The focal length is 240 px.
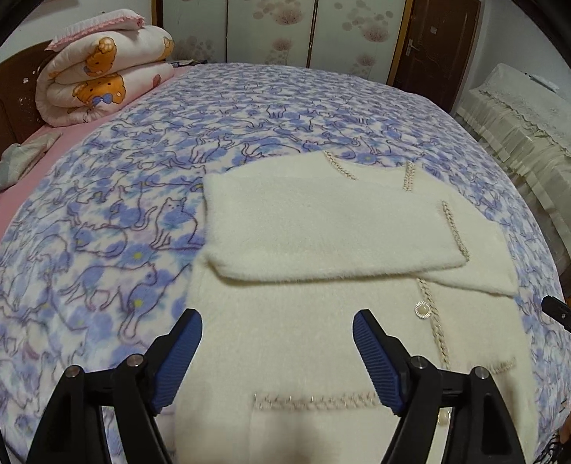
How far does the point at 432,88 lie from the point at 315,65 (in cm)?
150.8

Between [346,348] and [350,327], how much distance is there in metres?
0.024

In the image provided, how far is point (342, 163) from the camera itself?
0.439 meters

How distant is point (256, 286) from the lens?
25.6 centimetres

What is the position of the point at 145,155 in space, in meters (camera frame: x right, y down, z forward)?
(-0.296, -0.170, 0.429)

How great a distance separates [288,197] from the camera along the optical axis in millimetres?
350

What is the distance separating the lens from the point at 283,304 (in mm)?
245

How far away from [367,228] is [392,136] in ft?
1.442

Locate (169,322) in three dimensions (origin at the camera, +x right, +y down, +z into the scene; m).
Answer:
(-0.124, 0.095, 0.221)

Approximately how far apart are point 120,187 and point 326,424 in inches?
18.33

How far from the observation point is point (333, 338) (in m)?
0.224

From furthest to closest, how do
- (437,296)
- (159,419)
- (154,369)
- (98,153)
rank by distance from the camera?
(98,153) → (437,296) → (159,419) → (154,369)

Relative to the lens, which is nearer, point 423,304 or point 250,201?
point 423,304

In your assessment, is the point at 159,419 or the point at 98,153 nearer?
the point at 159,419

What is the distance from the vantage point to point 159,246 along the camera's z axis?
0.286m

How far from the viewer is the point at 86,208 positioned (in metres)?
0.308

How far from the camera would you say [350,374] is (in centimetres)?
19.8

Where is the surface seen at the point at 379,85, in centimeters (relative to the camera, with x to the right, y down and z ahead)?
(55.1, -86.3, 112.7)

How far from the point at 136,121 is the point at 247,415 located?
2.365 ft

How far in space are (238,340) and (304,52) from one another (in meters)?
2.105

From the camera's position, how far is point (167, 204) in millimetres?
339

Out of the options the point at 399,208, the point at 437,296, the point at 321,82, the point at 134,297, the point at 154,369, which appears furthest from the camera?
the point at 321,82

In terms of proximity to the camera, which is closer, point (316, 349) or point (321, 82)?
point (316, 349)
